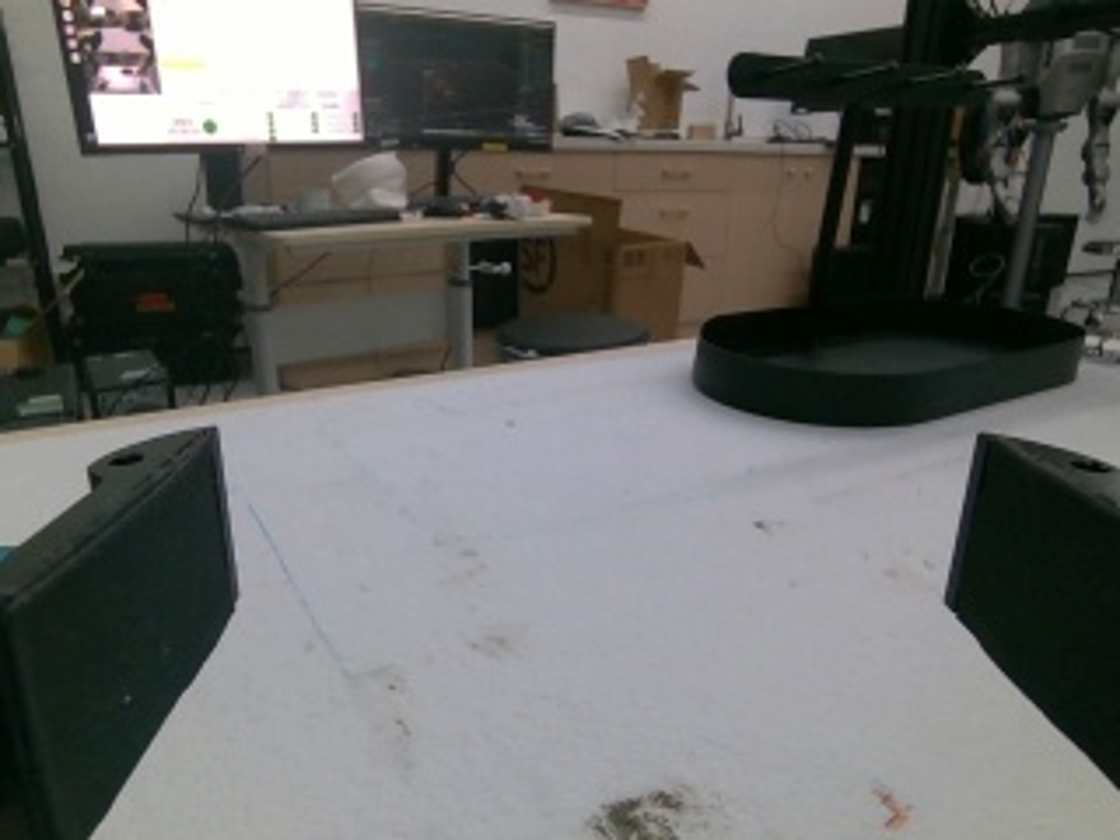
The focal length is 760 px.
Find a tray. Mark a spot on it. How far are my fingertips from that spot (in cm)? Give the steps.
Where the fingertips would meet: at (579, 470), depth ≈ 11.4 cm
Tray: at (873, 376), depth ≈ 41.1 cm
Forward = object depth − fingertip depth = 41.1 − 11.4 = 29.7 cm
Right of the fingertips ≈ 18.5 cm
Down from the fingertips ≈ -3.2 cm
Total distance = √(forward² + right² + down²) = √(29.7² + 18.5² + (-3.2)²) = 35.1 cm
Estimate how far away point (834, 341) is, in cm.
61.4
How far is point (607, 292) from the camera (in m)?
2.17
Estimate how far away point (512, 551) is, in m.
0.30
